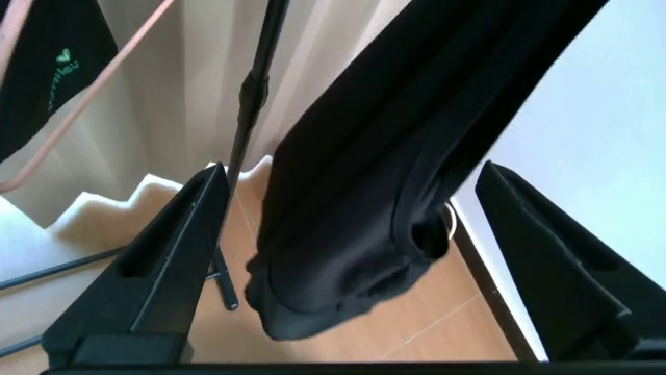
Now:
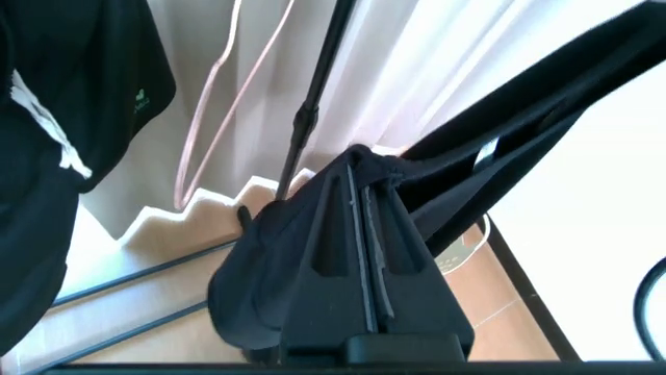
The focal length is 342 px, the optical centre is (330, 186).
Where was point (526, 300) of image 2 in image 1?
[486, 296]
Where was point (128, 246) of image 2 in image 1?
[61, 235]
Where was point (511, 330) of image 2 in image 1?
[471, 326]
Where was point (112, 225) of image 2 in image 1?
[40, 212]
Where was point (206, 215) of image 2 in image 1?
[155, 202]
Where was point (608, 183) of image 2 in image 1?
[571, 182]
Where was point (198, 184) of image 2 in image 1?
[147, 170]
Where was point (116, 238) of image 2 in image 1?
[44, 226]
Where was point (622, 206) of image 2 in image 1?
[584, 206]
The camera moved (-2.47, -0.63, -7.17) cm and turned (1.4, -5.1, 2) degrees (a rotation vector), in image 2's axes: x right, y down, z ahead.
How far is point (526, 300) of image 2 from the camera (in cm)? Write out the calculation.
Match in image 1: (486, 296)
Lens distortion: small
With the camera's turn undone = (486, 296) rotated by (-1.4, 5.1, -2) degrees = (530, 304)
Parallax in x = 530 − 526 = 4 px, too small to triangulate
Estimated depth ≈ 142.6 cm
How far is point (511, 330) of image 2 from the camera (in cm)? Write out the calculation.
Match in image 1: (471, 326)
Lens distortion: small
With the camera's turn undone = (471, 326) rotated by (-1.4, 5.1, -2) degrees = (515, 336)
Parallax in y = 336 − 330 = 6 px, too small to triangulate
Estimated depth ≈ 137.3 cm
